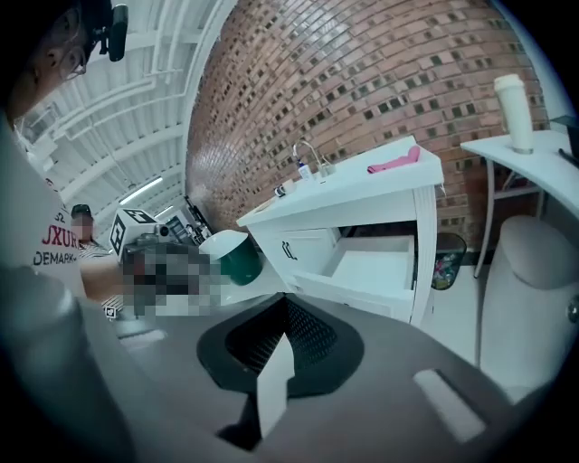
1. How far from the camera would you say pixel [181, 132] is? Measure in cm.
approximately 212.0 centimeters
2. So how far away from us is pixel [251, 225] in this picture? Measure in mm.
approximately 923 millimeters
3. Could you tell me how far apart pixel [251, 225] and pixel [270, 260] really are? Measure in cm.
approximately 32.8 centimeters
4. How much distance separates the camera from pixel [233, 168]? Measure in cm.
approximately 163.8 centimeters
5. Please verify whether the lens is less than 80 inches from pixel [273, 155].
yes
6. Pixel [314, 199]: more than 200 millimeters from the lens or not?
yes
